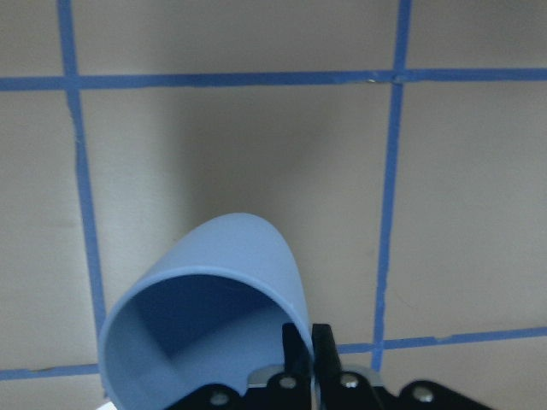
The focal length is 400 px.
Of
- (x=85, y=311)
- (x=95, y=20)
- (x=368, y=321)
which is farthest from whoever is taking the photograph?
(x=368, y=321)

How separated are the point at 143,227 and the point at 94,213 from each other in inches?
1.50

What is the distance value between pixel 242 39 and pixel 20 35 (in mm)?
154

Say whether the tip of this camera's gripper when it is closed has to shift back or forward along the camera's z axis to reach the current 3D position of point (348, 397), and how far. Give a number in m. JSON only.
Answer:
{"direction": "back", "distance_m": 0.054}

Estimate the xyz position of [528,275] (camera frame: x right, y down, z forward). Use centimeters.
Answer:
(23.1, 6.3, 36.1)

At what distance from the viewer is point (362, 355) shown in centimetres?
36.4

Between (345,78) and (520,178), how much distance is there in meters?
0.17

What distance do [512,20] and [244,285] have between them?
0.29 meters

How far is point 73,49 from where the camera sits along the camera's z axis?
0.921 feet

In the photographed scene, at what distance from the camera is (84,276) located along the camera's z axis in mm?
320

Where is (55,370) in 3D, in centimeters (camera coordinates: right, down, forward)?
(-18.8, 14.0, 33.7)

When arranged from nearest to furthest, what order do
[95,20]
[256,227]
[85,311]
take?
[256,227]
[95,20]
[85,311]

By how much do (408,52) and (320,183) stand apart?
121 mm

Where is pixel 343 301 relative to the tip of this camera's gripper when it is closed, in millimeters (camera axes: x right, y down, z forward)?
(47, 26, 188)

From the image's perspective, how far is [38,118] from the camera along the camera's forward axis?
0.29 metres

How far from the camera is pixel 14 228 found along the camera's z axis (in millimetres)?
306

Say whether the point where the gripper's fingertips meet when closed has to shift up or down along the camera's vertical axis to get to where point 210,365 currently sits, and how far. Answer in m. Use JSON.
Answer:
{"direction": "down", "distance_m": 0.019}

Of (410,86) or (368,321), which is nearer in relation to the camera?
(410,86)

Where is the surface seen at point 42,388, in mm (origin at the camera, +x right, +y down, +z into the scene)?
(-201, 157, 340)

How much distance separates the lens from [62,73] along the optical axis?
0.28 meters

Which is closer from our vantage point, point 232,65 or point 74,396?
point 232,65

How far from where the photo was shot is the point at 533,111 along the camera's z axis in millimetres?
325

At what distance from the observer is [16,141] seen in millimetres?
291

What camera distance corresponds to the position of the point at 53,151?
296 mm

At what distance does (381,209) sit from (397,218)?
17 mm

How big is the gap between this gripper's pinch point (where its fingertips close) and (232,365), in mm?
52
